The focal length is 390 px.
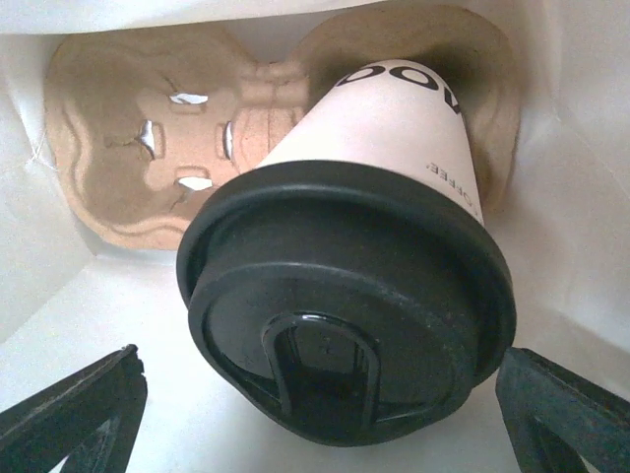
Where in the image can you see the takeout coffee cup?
[394, 128]

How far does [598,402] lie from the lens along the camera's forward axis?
0.213 feet

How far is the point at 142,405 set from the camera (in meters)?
0.09

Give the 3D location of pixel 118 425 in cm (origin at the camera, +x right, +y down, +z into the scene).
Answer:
(-4.2, 4.1, 8.3)

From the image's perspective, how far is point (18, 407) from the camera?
0.208 feet

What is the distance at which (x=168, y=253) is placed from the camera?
0.22 meters

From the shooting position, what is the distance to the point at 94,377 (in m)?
0.07

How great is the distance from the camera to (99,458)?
79mm

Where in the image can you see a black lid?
(345, 296)

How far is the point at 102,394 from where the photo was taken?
77 millimetres

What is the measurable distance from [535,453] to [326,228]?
0.07m

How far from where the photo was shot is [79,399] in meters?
0.07

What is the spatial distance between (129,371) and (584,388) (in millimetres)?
93

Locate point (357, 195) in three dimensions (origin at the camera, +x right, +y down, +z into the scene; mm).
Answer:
(10, -9, 82)

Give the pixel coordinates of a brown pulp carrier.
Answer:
(138, 149)
